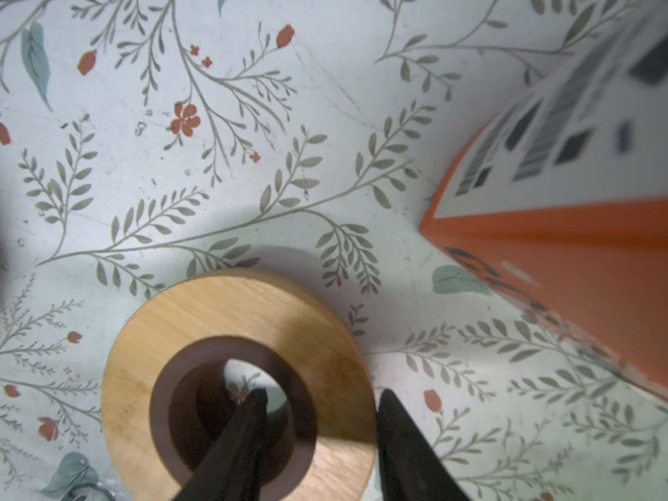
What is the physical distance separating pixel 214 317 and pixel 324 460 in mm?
57

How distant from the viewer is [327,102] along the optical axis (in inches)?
4.31

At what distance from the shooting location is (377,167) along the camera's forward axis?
11.2cm

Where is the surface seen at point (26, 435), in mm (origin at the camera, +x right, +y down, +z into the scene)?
(-151, 85, 133)

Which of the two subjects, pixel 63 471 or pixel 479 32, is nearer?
pixel 479 32

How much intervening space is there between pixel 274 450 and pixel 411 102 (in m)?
0.133

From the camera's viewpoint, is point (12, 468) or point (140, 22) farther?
point (12, 468)

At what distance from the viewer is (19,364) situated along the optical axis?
0.129 metres

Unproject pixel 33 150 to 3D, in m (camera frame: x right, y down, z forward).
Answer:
(-0.132, -0.041, 0.117)

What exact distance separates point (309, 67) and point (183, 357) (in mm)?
110

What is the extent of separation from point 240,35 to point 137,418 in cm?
13.9

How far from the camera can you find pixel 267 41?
108mm

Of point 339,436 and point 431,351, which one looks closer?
point 339,436

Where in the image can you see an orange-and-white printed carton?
(585, 282)

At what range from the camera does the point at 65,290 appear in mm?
123

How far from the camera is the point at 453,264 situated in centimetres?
11.5

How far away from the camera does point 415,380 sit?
0.120 metres

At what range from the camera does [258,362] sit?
0.092 m
